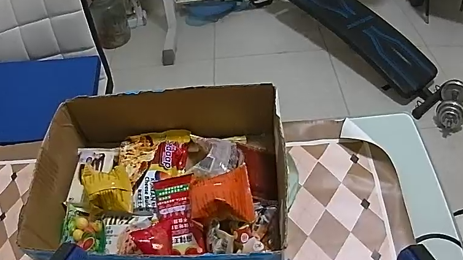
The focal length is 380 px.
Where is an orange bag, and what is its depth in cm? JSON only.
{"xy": [223, 196], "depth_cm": 45.0}
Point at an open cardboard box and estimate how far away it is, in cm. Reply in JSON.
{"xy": [42, 178], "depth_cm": 47.0}
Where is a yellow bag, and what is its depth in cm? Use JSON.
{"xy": [106, 187], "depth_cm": 47.1}
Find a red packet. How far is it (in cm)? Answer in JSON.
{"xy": [161, 236], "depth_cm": 45.3}
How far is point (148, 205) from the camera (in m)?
0.500
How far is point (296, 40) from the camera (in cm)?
201.3
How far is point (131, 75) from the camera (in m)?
1.947
